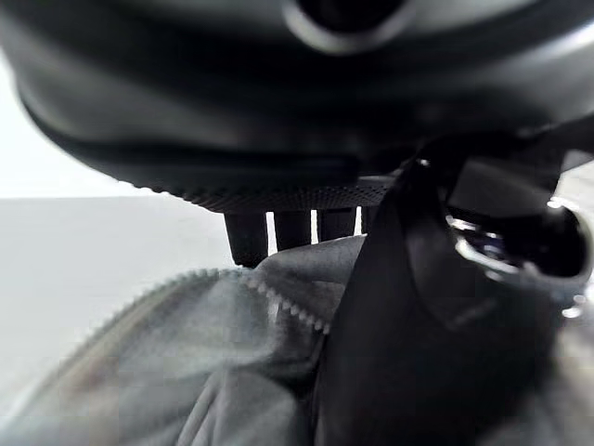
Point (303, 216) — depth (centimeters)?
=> The camera is 12cm from point (303, 216).
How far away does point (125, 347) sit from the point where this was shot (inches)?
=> Roughly 6in.
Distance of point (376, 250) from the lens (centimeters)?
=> Its depth is about 7cm.
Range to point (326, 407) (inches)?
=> Point (326, 407) sits about 3in away.
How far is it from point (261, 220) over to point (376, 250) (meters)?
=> My estimate is 0.07m.
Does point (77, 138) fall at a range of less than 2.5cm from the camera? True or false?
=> False.
